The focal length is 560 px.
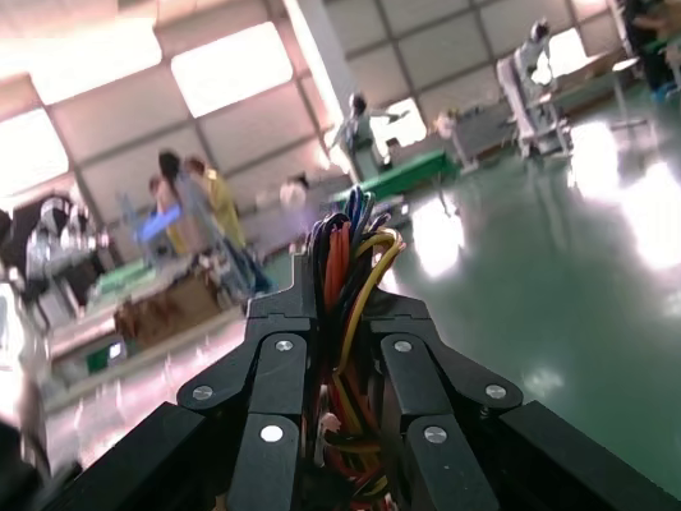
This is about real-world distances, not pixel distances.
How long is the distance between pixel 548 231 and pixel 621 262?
3.323 ft

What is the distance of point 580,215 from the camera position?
173.05 inches

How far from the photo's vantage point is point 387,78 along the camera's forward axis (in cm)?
943.1

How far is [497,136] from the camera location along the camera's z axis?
890.4 cm

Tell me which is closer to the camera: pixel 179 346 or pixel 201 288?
pixel 179 346

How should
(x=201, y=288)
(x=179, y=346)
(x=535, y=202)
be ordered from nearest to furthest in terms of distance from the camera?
(x=179, y=346), (x=201, y=288), (x=535, y=202)

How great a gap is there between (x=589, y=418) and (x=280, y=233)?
646.4 cm

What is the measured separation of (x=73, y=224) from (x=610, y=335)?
3985 mm

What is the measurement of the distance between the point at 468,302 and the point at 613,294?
0.879 m

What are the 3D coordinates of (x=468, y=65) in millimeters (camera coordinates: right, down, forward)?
(2132, -3201, 9682)

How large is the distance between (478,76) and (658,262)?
24.053 feet

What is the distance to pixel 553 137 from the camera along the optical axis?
24.504 ft

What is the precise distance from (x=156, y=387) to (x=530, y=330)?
209.5 centimetres

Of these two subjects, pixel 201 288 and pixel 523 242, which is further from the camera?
pixel 523 242

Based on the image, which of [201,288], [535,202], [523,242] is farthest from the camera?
[535,202]

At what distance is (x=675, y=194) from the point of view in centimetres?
404.8

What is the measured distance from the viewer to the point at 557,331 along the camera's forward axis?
2767 millimetres

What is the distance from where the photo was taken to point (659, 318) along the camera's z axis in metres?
2.548

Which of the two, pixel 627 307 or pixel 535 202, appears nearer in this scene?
pixel 627 307

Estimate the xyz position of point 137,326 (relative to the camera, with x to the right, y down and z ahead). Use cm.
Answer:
(-93.8, 32.7, 248.9)

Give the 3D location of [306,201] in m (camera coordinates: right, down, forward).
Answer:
(-0.522, -0.790, 8.178)

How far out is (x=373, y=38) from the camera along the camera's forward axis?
9.351 metres

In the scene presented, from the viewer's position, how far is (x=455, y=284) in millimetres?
3976
